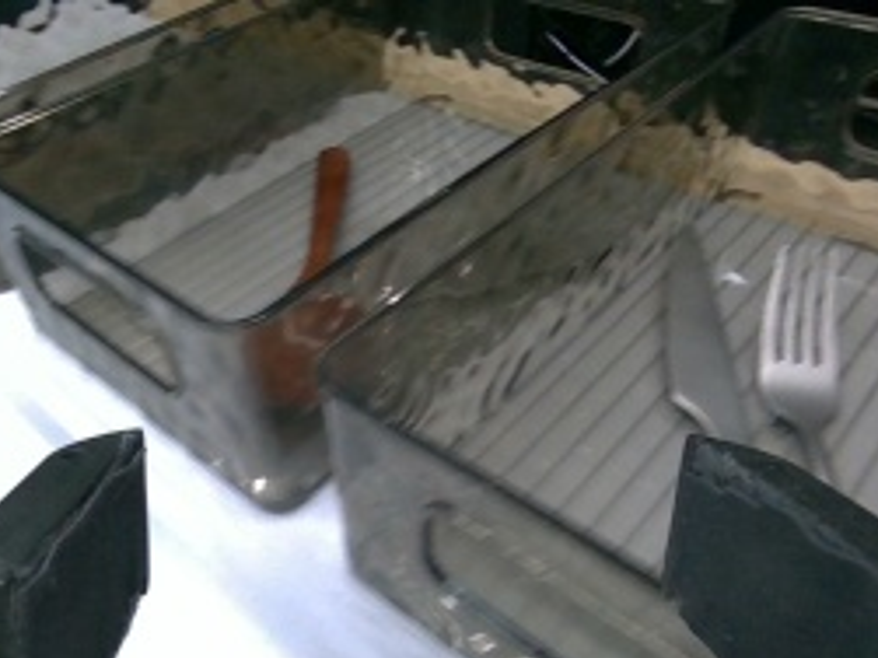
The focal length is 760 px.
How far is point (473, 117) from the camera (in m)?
0.400
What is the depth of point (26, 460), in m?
0.259
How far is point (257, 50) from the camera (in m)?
0.355
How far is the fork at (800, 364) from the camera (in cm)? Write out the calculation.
True span ≈ 2.5 cm
Edges: (760, 364), (837, 364)
Apparent span = 837 - 760 = 77 px
Distance from the camera = focal length × true span / apparent span = 760 × 2.5 / 77 = 24.7 cm
